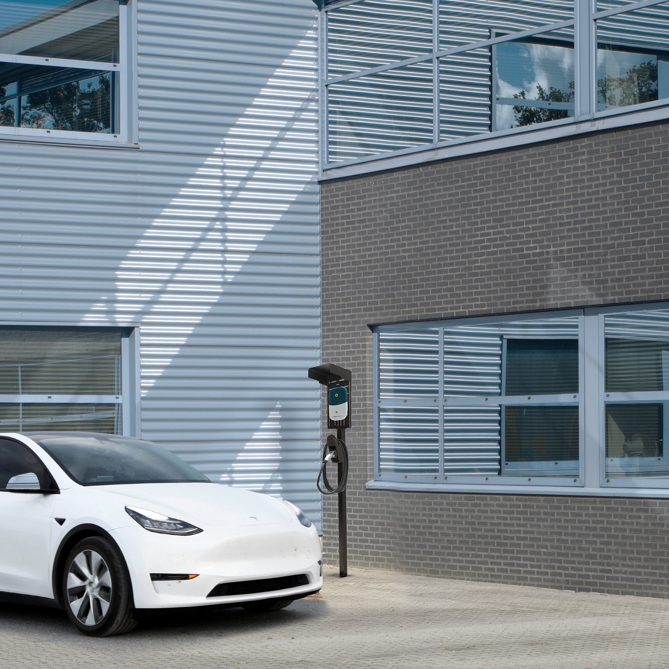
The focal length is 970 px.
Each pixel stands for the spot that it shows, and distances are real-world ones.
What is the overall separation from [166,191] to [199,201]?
39 centimetres

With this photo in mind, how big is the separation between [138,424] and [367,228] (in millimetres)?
3395

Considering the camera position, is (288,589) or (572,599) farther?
(572,599)

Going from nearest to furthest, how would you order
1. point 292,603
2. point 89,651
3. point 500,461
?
point 89,651 < point 292,603 < point 500,461

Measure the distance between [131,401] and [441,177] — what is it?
4.25 metres

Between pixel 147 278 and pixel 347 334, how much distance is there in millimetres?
2366

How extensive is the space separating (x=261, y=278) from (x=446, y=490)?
331 centimetres

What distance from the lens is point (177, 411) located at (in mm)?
11000

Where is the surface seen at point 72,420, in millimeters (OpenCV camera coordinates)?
(-2888, 948, 10656)

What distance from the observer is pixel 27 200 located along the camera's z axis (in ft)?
35.0

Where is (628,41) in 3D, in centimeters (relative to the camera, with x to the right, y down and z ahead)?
(284, -283, 934)

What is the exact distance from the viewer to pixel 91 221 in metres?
10.8

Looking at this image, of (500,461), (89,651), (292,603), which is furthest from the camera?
(500,461)

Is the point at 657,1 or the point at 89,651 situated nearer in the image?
the point at 89,651

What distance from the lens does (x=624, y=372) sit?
917cm

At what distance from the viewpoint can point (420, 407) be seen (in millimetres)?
10539

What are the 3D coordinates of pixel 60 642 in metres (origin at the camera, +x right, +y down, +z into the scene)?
(-1.82, 2.05, 6.44)

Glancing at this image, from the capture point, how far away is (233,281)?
444 inches

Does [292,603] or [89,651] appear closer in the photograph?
[89,651]

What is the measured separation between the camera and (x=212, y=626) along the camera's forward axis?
274 inches

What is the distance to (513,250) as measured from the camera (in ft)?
32.3

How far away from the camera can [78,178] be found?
1081 centimetres

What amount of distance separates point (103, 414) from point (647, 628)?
6217 mm
